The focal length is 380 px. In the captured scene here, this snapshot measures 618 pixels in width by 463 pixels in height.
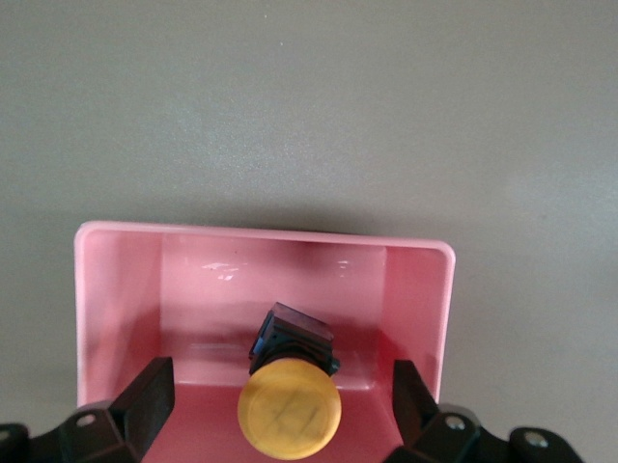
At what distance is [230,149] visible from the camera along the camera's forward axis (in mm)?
206

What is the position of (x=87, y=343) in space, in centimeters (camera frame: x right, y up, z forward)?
(-8.7, -4.3, 14.3)

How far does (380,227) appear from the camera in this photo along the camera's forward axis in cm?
21.6

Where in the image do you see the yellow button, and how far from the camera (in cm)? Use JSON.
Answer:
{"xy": [290, 410], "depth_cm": 13.7}

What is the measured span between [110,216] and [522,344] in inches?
10.10

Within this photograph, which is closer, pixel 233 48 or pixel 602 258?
pixel 233 48

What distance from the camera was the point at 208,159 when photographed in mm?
206

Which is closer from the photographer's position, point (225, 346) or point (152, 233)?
point (152, 233)

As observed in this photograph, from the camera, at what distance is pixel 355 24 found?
203 millimetres

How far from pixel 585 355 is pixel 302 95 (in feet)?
0.78

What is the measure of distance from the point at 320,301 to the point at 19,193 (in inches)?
6.95

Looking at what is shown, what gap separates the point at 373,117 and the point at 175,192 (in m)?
0.12

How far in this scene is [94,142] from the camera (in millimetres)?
202

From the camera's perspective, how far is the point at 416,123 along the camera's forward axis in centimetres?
21.1

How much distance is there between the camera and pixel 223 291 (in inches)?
8.43

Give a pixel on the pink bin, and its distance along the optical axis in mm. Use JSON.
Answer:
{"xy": [116, 289], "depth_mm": 162}

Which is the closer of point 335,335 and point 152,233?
point 152,233

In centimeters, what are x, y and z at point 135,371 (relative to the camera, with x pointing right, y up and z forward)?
(-8.9, -7.0, 18.7)

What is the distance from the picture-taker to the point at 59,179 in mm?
203
